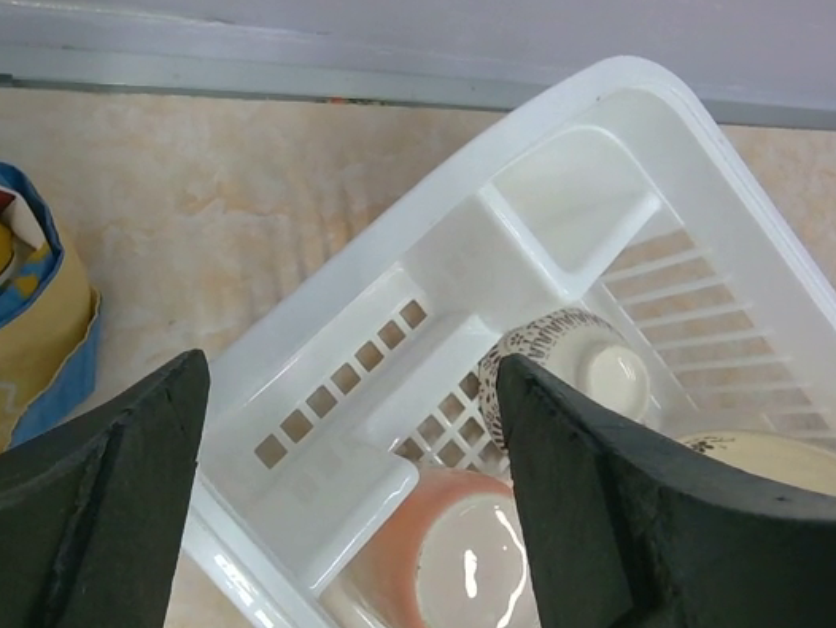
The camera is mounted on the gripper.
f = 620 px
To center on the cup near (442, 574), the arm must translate right.
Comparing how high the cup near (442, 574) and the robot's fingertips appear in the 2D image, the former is lower.
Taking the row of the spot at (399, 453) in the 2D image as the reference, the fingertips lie above it.
